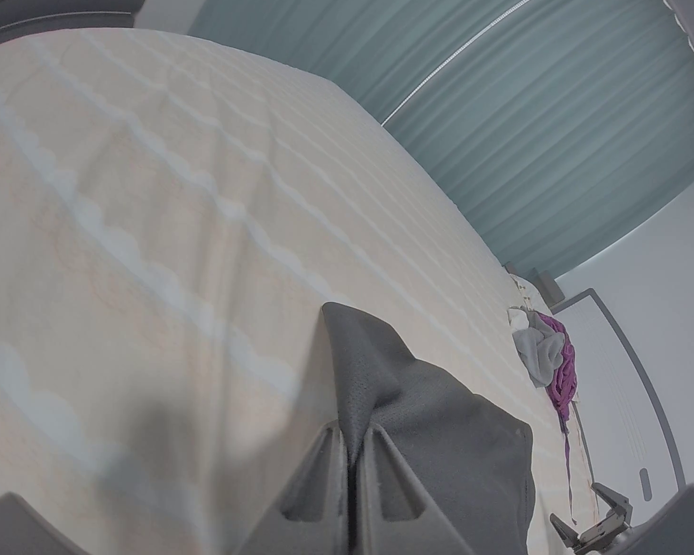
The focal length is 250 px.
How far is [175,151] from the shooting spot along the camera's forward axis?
0.151m

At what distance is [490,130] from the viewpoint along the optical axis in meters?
1.229

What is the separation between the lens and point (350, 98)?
1.080 m

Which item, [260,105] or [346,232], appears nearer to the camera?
[346,232]

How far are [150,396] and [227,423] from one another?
0.034 meters

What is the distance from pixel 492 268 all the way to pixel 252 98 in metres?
0.989

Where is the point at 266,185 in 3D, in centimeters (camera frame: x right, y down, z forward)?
(-6.9, -8.0, 20.2)

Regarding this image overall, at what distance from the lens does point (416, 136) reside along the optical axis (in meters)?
1.372

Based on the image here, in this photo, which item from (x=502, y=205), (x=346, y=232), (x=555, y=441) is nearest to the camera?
(x=346, y=232)

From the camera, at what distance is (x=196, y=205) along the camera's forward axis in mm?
141

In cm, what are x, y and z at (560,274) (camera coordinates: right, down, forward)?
(169.3, -6.3, 156.4)

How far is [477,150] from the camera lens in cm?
131.9

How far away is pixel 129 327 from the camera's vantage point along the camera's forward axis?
83 millimetres

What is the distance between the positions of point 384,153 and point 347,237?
551 millimetres

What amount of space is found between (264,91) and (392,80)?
1275mm

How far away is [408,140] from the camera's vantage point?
1395 mm

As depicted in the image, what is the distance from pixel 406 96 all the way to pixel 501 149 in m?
0.653

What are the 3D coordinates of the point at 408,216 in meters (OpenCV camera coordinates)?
(0.112, -0.112, 0.440)

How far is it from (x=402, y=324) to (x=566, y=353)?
69.6 centimetres

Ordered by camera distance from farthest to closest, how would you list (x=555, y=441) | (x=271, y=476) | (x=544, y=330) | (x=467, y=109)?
(x=467, y=109)
(x=544, y=330)
(x=555, y=441)
(x=271, y=476)

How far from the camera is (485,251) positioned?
1056mm

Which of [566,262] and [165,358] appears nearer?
[165,358]

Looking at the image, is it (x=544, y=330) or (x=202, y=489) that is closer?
(x=202, y=489)
